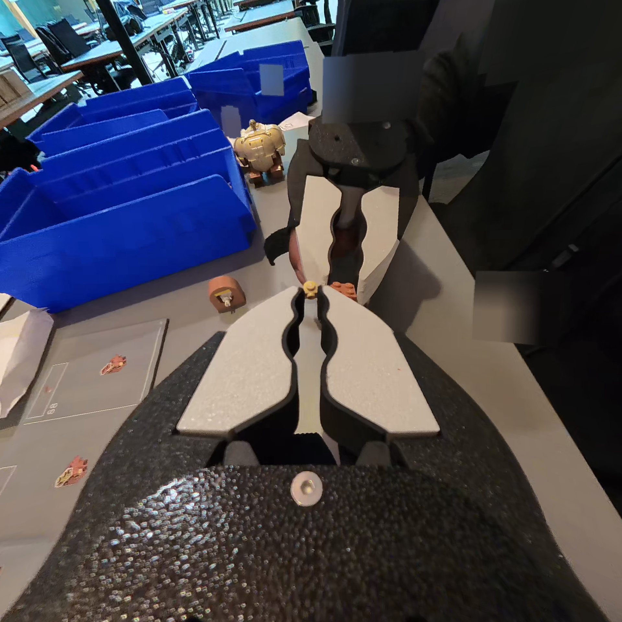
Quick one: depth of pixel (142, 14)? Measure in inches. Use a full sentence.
Pixel (142, 14) is at a depth of 155.7 in.
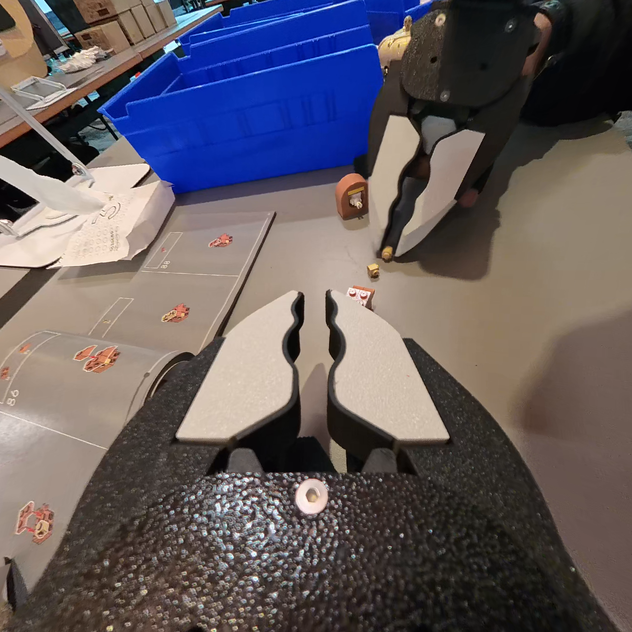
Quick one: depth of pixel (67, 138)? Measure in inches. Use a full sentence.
Pixel (67, 138) is at a depth of 55.4 in.
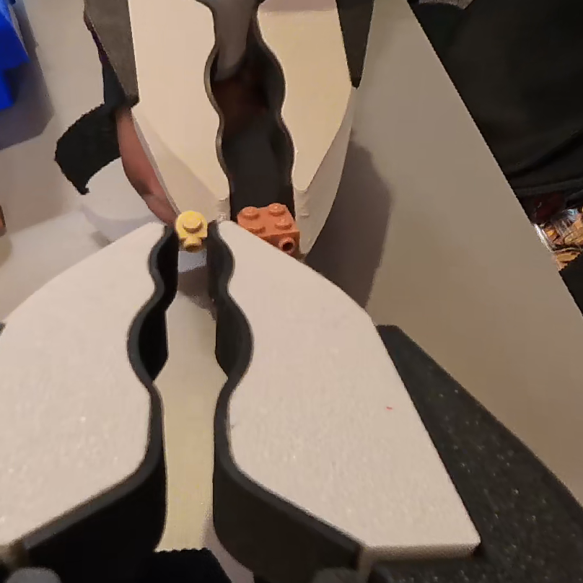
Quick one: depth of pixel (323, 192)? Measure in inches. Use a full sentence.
Pixel (323, 192) is at a depth of 7.1 in.
